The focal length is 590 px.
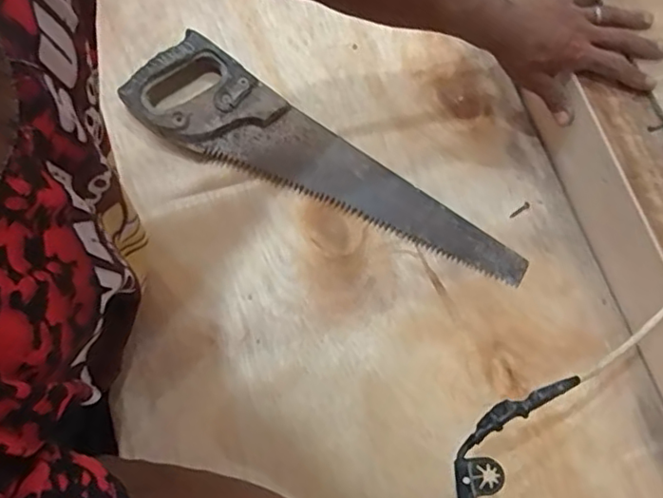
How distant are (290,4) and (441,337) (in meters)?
0.415

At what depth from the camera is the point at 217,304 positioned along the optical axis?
0.595m

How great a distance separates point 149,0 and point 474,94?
1.271 ft

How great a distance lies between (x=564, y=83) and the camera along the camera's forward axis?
56.8cm

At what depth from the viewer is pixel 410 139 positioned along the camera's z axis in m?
0.638

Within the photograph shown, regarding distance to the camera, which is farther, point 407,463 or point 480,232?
point 480,232

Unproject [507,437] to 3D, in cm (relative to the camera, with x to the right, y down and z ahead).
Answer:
(16.7, 17.9, 55.6)

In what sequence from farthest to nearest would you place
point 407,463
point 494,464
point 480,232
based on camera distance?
point 480,232, point 407,463, point 494,464

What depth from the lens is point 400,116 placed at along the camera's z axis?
0.648 metres

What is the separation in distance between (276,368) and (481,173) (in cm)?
29.7

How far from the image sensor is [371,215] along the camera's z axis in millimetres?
616

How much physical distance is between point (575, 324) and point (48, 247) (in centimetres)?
49.7

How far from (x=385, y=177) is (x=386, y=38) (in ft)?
0.568

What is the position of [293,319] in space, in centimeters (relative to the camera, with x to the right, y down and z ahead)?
(-3.8, 7.1, 59.1)

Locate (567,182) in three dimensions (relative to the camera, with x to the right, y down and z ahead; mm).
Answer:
(248, -69, 616)

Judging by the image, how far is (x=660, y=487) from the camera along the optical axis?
1.798 ft

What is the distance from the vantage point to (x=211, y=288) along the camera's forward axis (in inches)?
23.58

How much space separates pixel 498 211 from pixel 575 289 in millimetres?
111

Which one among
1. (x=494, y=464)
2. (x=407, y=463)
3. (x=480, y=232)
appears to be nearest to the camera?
(x=494, y=464)

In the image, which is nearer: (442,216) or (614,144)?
(614,144)

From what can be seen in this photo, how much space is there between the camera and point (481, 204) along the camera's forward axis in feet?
2.025

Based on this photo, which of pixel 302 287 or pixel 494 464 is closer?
pixel 494 464

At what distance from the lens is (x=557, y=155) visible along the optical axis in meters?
0.623
